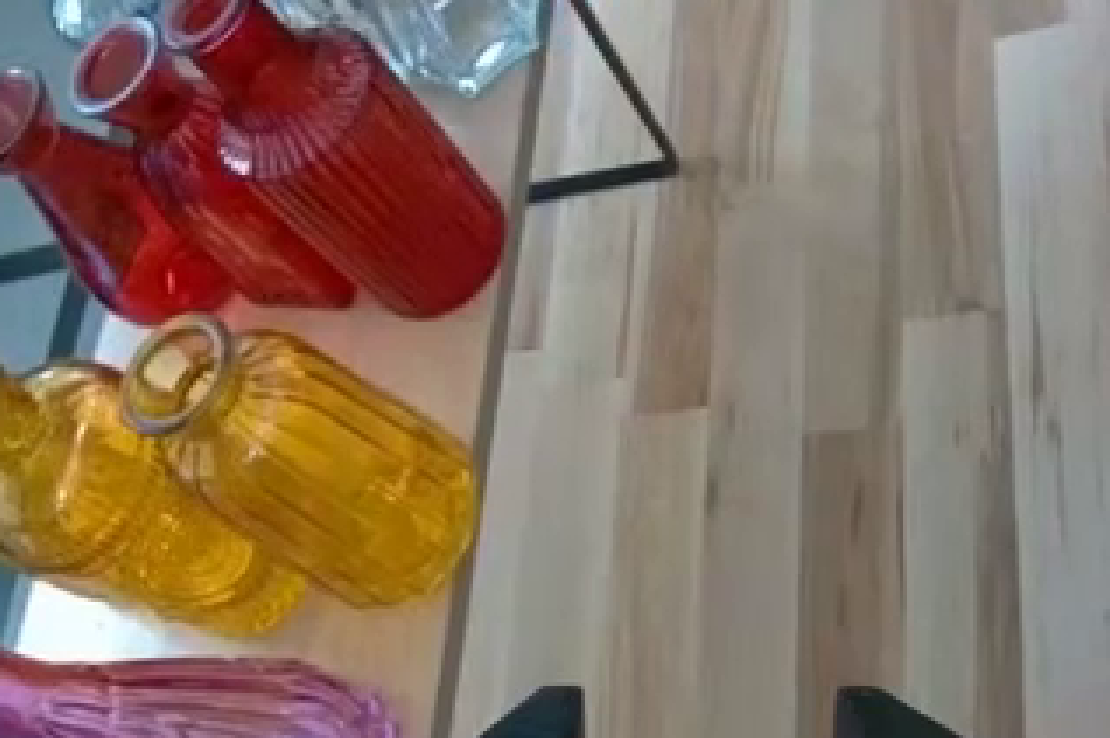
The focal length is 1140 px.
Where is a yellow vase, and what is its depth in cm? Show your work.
Pixel: (320, 463)
Edge pixels: (141, 347), (458, 558)
Size in the image = sqrt((458 - 141)^2 + (558 - 347)^2) = 381 px
Real size: about 11.3 cm
Distance from the camera = focal length * real size / size in the image = 1140 * 11.3 / 381 = 33.8 cm
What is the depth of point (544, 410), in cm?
56.3
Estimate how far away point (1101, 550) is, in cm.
43.5
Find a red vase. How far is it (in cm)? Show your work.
Pixel: (337, 145)
Edge pixels: (266, 202), (390, 78)
Size in the image = sqrt((390 - 266)^2 + (202 - 78)^2) = 175 px
Real size: about 5.4 cm
Distance from the camera = focal length * real size / size in the image = 1140 * 5.4 / 175 = 35.2 cm
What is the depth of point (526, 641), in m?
0.523
